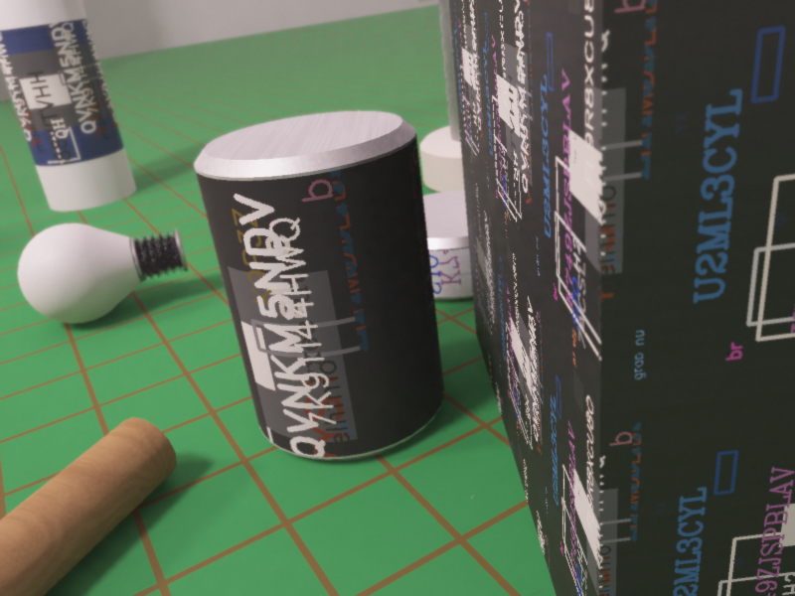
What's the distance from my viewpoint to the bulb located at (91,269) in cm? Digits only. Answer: 35.8
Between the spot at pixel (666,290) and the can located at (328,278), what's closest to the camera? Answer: spot at pixel (666,290)
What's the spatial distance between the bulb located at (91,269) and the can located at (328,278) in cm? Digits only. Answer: 20.0
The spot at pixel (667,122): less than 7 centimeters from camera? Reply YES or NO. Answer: NO
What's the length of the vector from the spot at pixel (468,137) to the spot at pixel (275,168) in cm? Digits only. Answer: 8.1
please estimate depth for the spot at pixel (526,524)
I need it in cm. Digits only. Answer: 20.9
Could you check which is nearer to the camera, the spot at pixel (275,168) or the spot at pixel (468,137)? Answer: spot at pixel (275,168)
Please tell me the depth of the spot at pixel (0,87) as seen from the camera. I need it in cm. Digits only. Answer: 149.2
